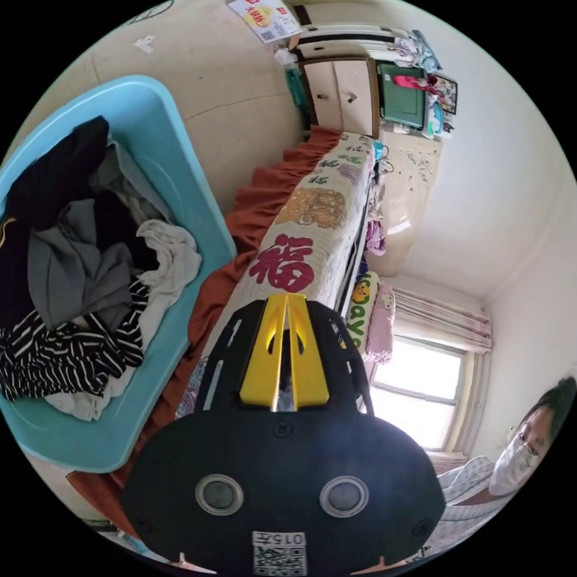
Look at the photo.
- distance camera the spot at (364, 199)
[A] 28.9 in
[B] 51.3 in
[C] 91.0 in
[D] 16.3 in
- A
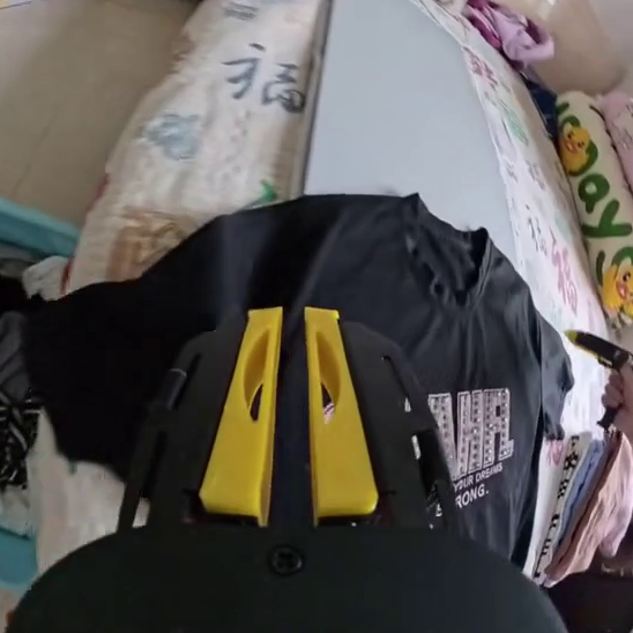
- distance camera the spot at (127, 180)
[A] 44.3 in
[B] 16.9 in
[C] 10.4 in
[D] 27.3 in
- C
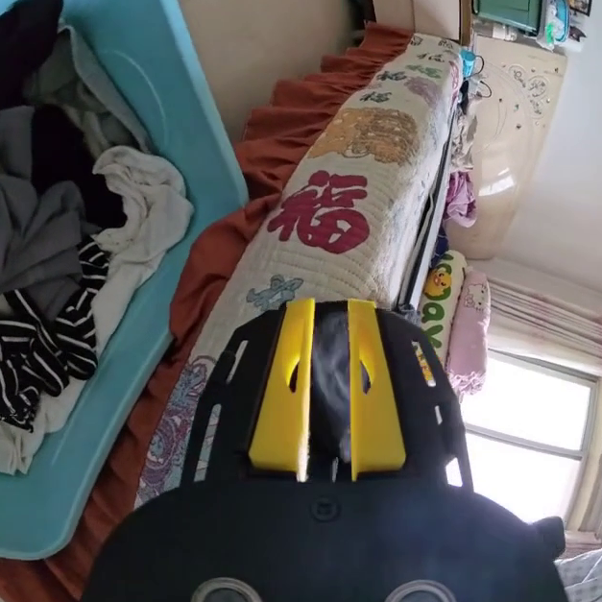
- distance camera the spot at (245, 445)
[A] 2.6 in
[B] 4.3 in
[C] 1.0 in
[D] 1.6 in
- A
